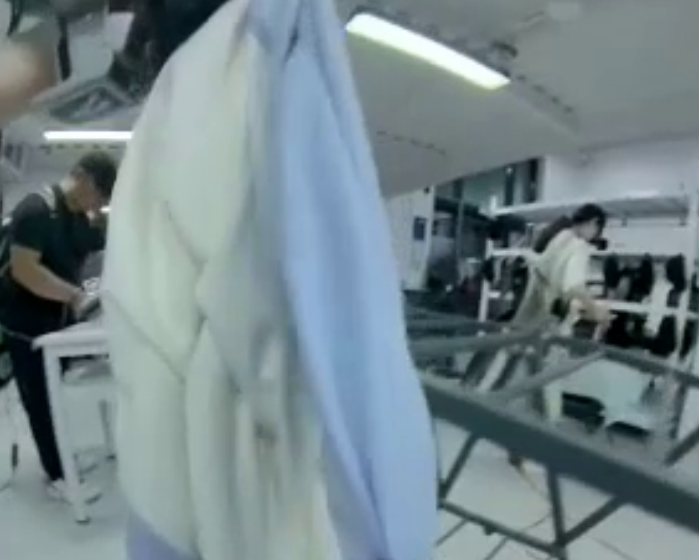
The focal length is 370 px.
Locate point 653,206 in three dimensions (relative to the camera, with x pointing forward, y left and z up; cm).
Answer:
(241.3, -231.0, 71.5)

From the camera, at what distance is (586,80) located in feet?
9.09

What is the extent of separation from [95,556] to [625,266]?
3.56 meters

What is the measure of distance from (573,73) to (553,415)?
2.78 metres

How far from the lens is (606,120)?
3122 millimetres

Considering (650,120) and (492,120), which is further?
(492,120)

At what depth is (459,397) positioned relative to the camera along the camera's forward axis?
0.634ft

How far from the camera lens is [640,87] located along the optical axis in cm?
258.0

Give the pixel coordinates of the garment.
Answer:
(271,318)

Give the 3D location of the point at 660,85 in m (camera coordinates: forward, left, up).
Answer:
(2.440, -2.431, 1.804)

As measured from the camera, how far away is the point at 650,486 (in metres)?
0.11

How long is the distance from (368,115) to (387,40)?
1.98 m

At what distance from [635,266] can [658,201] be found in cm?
54.1

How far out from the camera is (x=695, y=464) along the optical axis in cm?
161.4

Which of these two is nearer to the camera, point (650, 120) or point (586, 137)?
point (650, 120)

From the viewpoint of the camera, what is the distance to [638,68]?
2.36m

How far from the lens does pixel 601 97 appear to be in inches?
115.74

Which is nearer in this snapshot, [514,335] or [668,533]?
[514,335]
